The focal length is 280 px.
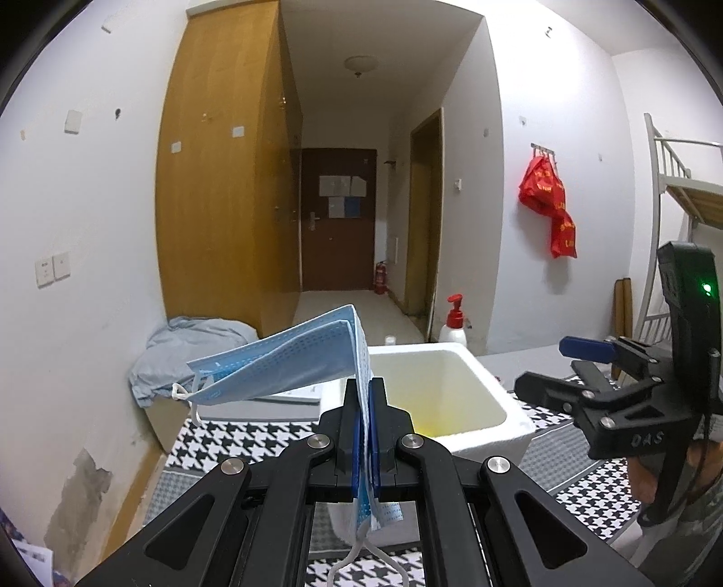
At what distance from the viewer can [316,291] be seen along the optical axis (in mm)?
3952

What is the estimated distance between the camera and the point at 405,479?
0.067 m

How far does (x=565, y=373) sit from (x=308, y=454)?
70.0 centimetres

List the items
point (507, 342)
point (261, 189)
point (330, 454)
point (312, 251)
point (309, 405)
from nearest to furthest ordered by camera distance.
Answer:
point (330, 454) < point (309, 405) < point (261, 189) < point (507, 342) < point (312, 251)

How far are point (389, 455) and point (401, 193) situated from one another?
3.334m

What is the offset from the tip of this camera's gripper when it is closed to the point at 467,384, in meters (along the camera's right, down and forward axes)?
(0.114, 0.043, 0.155)

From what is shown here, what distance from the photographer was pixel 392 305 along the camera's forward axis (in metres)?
3.432

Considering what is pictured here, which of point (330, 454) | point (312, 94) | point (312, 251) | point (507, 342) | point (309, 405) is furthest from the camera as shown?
point (312, 251)

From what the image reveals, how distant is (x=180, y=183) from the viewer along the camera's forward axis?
1.086 metres

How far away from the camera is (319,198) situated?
355.9 centimetres

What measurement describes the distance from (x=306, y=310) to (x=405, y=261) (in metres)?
1.263

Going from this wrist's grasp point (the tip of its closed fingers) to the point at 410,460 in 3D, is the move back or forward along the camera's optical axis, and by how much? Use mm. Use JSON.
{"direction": "back", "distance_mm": 58}

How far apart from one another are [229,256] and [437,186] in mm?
1748

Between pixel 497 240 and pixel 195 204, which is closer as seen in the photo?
pixel 195 204

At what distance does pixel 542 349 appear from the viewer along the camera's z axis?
660 millimetres

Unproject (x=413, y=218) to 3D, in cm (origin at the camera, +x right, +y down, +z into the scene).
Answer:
(51.5, -99.4, 274.9)

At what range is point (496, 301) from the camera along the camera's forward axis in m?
1.446

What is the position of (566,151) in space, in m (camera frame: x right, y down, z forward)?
(1.283, -1.031, 1.180)

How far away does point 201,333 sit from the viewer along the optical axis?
1.226 metres

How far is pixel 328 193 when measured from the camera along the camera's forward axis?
354.9 centimetres

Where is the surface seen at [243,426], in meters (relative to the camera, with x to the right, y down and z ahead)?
(-0.196, 0.184, 0.400)

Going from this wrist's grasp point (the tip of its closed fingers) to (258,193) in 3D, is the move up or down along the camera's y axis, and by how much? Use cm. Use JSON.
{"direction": "up", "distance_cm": 66.2}

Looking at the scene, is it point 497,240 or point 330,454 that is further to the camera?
point 497,240

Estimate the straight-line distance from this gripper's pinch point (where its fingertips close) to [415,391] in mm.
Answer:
226

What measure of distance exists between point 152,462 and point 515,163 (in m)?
2.442

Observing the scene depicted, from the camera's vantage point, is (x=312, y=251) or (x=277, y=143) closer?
(x=277, y=143)

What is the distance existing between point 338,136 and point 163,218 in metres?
3.006
